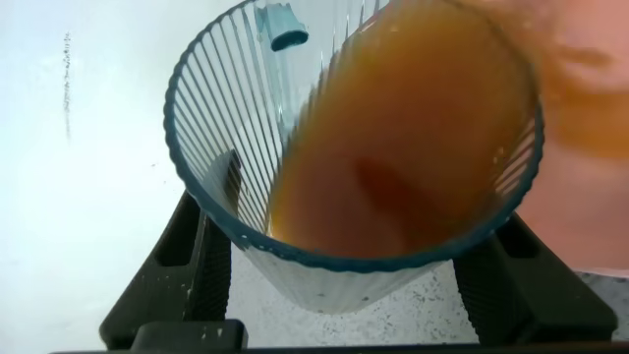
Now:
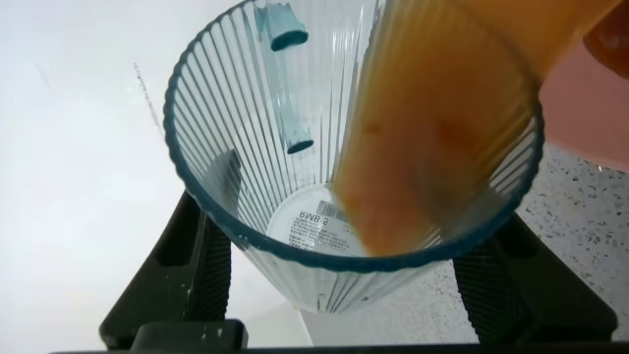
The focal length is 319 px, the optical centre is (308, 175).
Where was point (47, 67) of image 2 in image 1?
out of view
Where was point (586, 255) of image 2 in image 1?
[456, 319]
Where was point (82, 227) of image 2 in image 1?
out of view
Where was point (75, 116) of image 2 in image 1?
out of view
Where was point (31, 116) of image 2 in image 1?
out of view
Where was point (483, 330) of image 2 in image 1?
on the gripper
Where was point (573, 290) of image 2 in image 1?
on the gripper
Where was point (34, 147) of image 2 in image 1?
out of view
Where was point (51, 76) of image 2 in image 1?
out of view
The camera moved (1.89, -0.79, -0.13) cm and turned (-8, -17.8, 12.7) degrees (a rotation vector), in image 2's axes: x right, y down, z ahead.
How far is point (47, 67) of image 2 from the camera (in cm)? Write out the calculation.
Match in image 1: out of view, so can't triangulate
Estimated depth ≈ 24.5 cm
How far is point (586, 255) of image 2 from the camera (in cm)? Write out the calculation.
Match in image 1: (456, 319)
Lens distortion: small
Corrected for the turn = (456, 319) rotated by (8, 17.8, -12.7) degrees = (621, 242)
Shift in x = 621 − 586 = 35 px
Pixels from centre = 621 − 308 = 313 px
Depth = (focal length × move right − pixels from centre × move ahead) ÷ shift = (319 × 1.89 − 313 × (-0.13)) ÷ 35 = (602.91 − (-40.69)) ÷ 35 = 643.6 ÷ 35 = 18.4 cm
